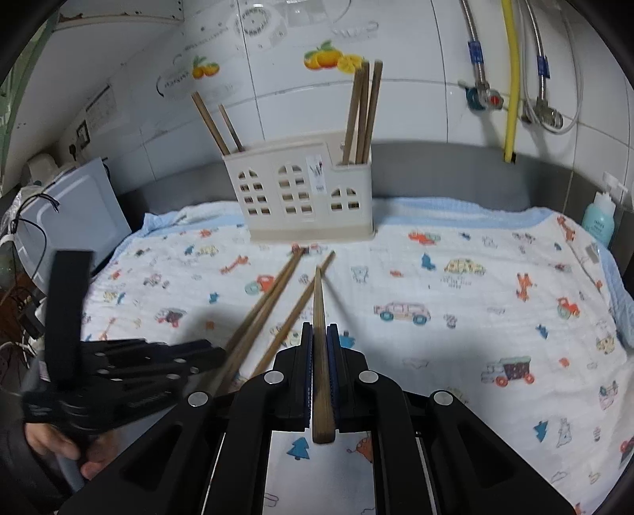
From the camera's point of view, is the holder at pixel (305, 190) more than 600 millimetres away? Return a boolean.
False
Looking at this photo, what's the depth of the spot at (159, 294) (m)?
0.308 metres
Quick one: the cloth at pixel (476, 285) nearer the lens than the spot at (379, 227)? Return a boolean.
True
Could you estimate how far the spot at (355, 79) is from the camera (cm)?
16.2 centimetres
